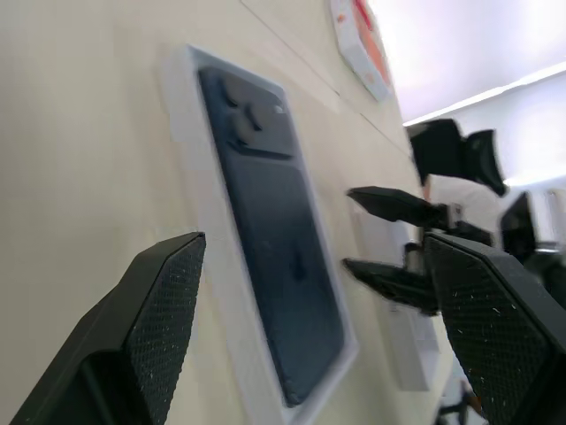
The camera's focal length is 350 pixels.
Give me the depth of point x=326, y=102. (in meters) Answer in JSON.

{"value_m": 0.399}

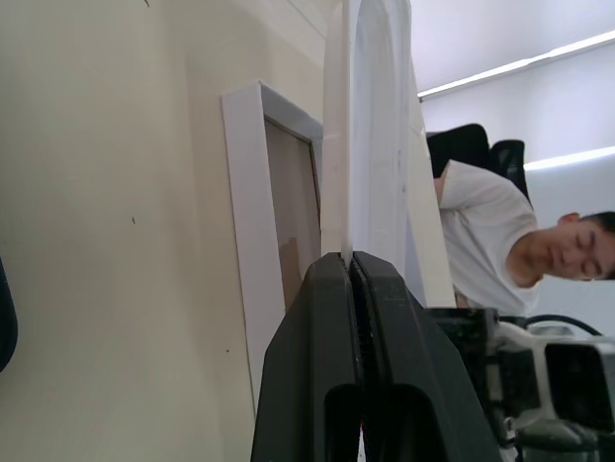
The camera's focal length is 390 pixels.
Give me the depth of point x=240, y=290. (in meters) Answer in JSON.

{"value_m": 0.186}

